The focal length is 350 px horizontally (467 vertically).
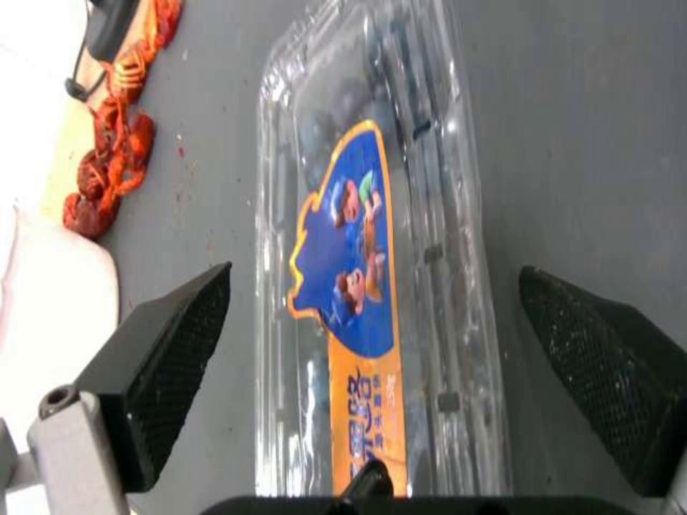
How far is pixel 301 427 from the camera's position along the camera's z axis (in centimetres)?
18.0

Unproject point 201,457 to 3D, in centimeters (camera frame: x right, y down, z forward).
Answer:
(-9.3, 9.6, 22.5)

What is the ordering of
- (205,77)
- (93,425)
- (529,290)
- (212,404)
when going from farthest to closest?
1. (205,77)
2. (212,404)
3. (529,290)
4. (93,425)

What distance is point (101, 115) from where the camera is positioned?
1.433 feet

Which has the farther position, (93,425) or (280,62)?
(280,62)

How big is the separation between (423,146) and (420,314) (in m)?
0.059

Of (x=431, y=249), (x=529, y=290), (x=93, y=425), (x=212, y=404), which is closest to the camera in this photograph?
(x=93, y=425)

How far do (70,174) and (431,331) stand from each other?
0.656 meters

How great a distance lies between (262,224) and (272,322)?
5.3 centimetres

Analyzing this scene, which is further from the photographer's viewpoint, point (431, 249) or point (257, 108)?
point (257, 108)

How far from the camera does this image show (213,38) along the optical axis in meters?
0.337

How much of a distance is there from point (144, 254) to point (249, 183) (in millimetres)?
155

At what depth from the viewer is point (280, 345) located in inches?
7.92

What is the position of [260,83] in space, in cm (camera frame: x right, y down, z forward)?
(-6.6, -10.4, 27.0)

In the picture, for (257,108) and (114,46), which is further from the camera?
(114,46)

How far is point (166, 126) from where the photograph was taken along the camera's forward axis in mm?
364

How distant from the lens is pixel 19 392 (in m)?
0.261

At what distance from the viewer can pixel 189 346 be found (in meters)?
0.089

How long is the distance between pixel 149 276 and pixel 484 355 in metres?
0.300

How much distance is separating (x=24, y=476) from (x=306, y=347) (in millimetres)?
131

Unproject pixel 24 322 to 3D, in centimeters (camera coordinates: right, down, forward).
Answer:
(-24.8, 3.6, 26.7)

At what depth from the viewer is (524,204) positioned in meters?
0.135

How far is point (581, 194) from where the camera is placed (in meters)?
0.124
